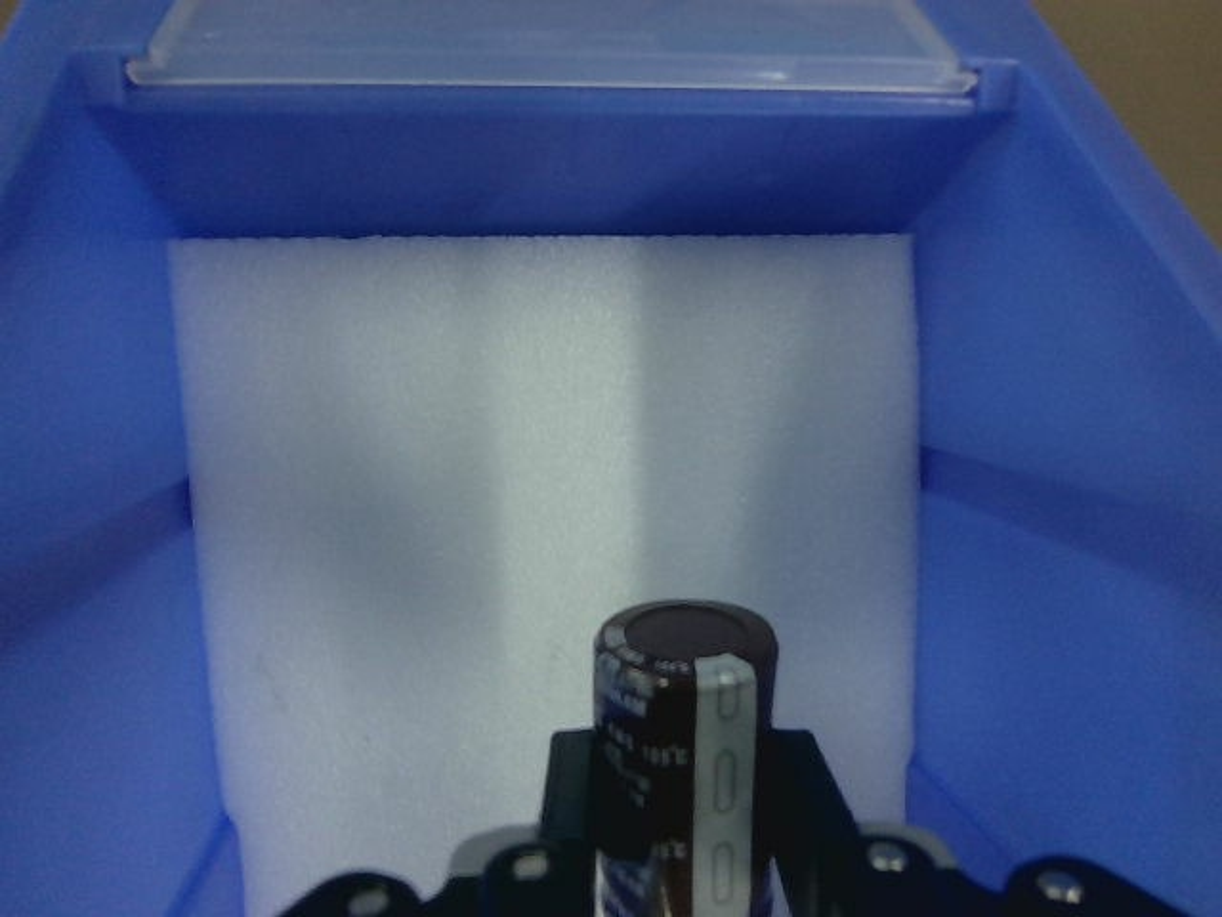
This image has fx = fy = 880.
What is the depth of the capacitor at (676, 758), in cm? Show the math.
Physical size ~ 2.6 cm
Endpoints: (594, 758), (758, 758)
Size in pixels = 758 - 594 = 164 px
Distance = focal length * physical size / size in pixels = 880 * 2.6 / 164 = 14.0 cm
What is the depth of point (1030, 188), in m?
0.180
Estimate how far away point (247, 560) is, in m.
0.215
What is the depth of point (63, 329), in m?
0.163
